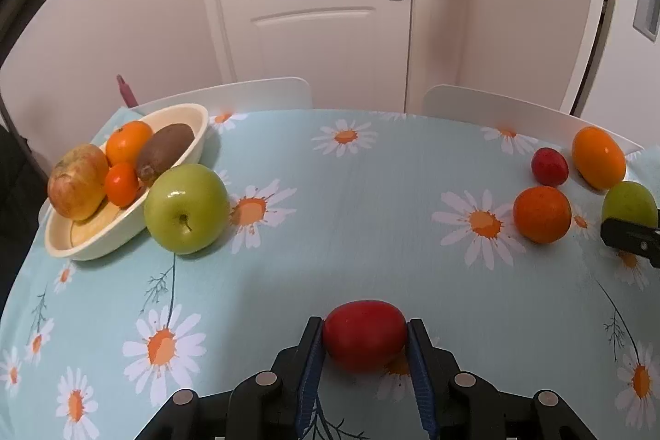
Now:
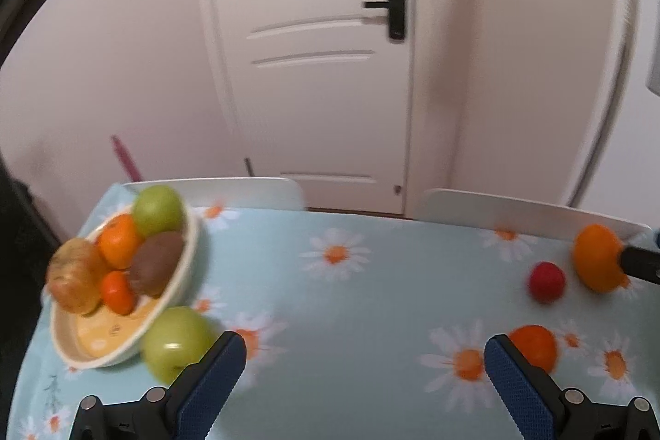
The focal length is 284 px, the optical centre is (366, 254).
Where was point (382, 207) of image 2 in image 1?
hidden
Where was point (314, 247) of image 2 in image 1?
[324, 133]
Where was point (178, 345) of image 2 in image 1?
[183, 193]
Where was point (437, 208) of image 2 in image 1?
[441, 103]
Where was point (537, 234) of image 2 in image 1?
[536, 137]
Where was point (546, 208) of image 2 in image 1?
[542, 110]
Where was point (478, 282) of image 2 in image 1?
[483, 163]
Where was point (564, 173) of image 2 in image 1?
[559, 97]
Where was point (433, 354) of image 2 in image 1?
[446, 213]
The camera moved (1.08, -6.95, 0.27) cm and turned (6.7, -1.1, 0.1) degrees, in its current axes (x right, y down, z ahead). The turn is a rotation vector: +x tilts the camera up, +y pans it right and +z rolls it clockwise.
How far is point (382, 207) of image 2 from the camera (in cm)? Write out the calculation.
Match in image 1: hidden, so can't triangulate
Depth by eye ≈ 135.2 cm
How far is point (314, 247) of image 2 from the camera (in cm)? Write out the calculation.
Match in image 1: (324, 133)
Lens distortion: too large to triangulate
Depth by eye ≈ 23.1 cm
